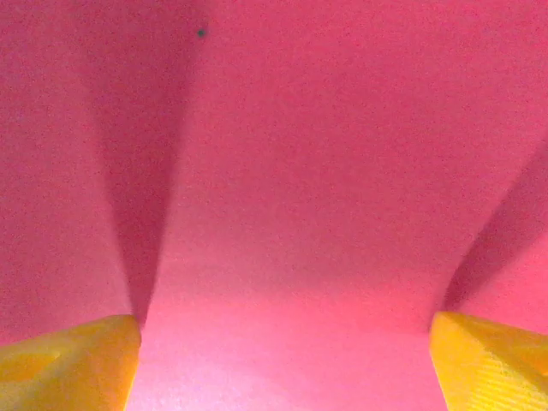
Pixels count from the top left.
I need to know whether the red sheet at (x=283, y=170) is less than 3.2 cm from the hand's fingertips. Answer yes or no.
no
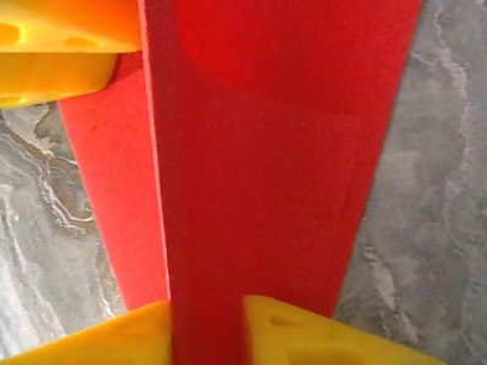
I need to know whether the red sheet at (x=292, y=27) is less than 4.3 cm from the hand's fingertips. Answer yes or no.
no
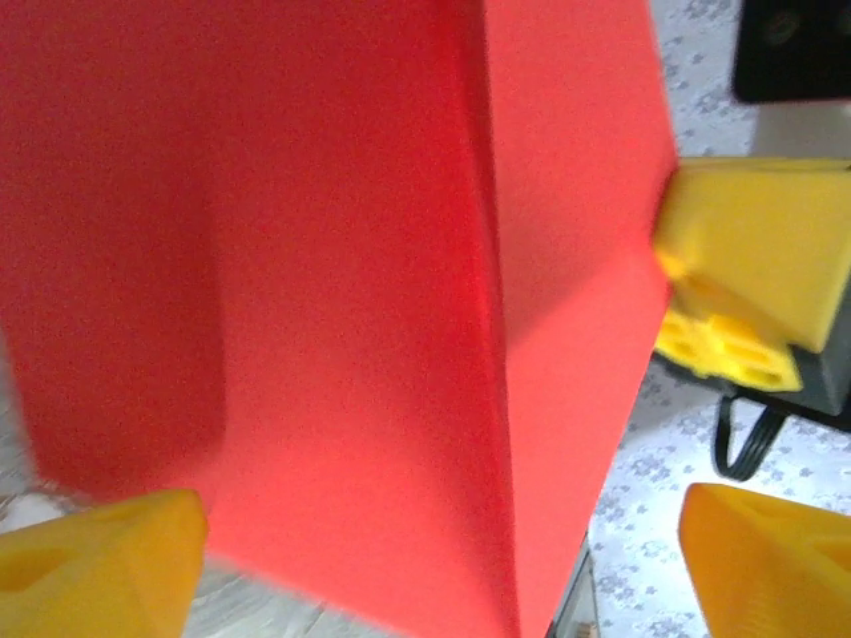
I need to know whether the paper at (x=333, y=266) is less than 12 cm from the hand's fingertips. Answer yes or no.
yes
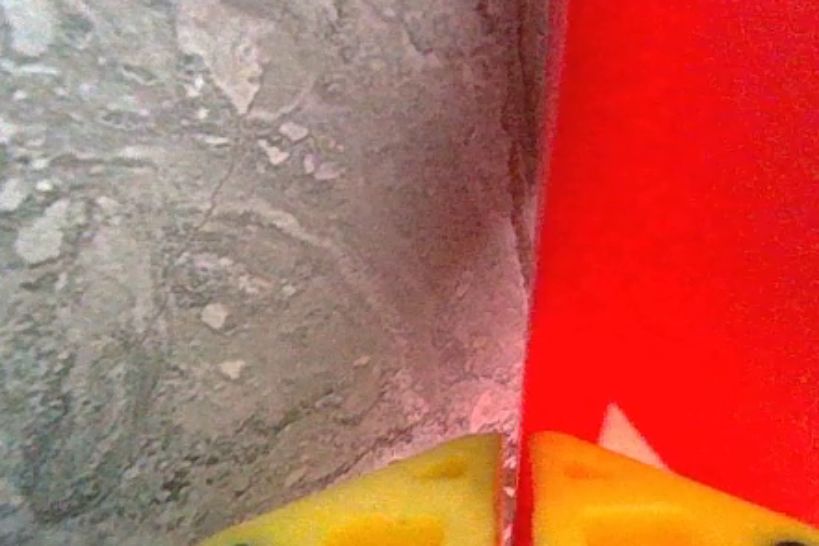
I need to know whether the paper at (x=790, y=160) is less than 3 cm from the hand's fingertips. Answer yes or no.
no
